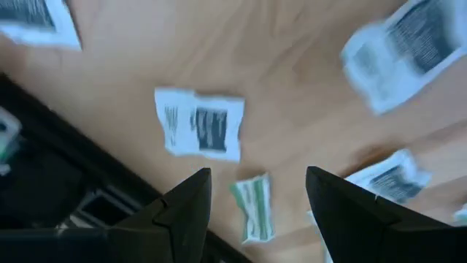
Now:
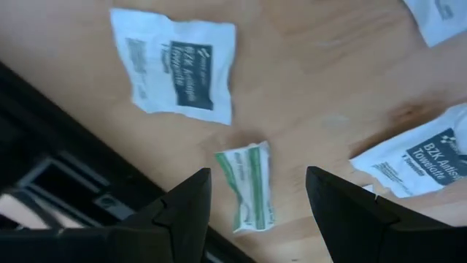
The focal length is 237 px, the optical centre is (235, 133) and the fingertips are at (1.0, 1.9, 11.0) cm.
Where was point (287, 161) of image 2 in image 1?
[283, 188]
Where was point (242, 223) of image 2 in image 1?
[249, 235]
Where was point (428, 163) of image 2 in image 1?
[387, 188]
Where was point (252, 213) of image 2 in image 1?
[256, 227]
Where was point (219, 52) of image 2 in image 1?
[232, 114]
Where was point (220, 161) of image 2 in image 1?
[232, 189]
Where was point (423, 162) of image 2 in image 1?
[384, 188]
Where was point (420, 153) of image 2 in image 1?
[381, 181]
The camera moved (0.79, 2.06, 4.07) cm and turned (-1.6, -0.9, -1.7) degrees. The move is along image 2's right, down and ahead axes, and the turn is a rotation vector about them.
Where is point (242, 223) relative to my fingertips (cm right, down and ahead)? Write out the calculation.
Same point in image 1: (249, 235)
Lens distortion: small
Corrected for the turn = (249, 235) rotated by (1.6, 0.9, 1.7) degrees = (250, 228)
Parallax in x = 250 - 242 = 8 px, too small to triangulate
Depth ~ 16.9 cm
Right of the camera = (x - centre x) * depth / focal length = (242 - 235) * 16.9 / 237 = 0.5 cm
Down from the camera = (y - centre y) * depth / focal length = (223 - 133) * 16.9 / 237 = 6.4 cm
From the fingertips = (right, down, depth) - fingertips = (0.5, 6.4, 16.9) - (1.0, 1.9, 11.0) = (-0.5, 4.5, 5.9) cm
Would the fingertips close on that exact spot? no
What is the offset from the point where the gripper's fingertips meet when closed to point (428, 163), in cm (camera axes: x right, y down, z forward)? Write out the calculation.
Same point in image 1: (387, 188)
Lens distortion: small
Corrected for the turn = (387, 188) rotated by (1.6, 0.9, 1.7) degrees = (390, 186)
Parallax in x = 390 - 428 = -38 px
Pixels from centre = 390 - 235 = 155 px
Depth = (focal length * move right - pixels from centre * move ahead) / parallax = (237 * 0.79 - 155 * 4.07) / (-38) = (187.23 - 630.85) / (-38) = -443.62 / (-38) = 11.7 cm
Right of the camera ~ 9.7 cm
Down from the camera ~ 1.5 cm
From the fingertips = (right, down, depth) - fingertips = (9.7, 1.5, 11.7) - (1.0, 1.9, 11.0) = (8.7, -0.4, 0.7) cm
Would the fingertips close on that exact spot? no
